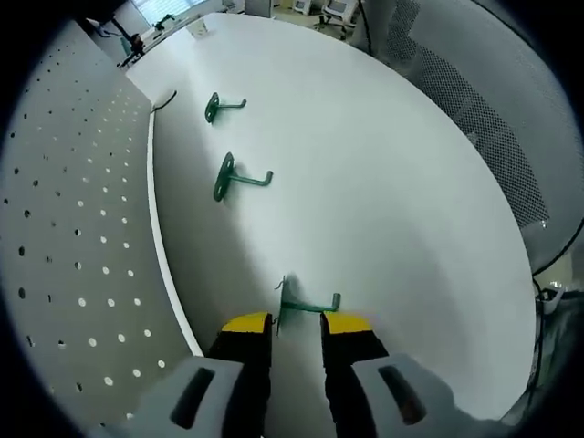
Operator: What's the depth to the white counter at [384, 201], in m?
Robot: The camera is 0.140 metres from the white counter at [384, 201].
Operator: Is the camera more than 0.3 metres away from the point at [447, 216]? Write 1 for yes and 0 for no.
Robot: 0
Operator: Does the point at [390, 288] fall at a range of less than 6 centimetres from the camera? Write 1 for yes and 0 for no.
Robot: 0
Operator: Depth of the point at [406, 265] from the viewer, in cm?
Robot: 12.6 centimetres.
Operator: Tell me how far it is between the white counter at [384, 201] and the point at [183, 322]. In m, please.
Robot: The distance is about 0.206 metres.
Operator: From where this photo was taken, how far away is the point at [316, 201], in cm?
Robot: Looks like 15.0 centimetres.
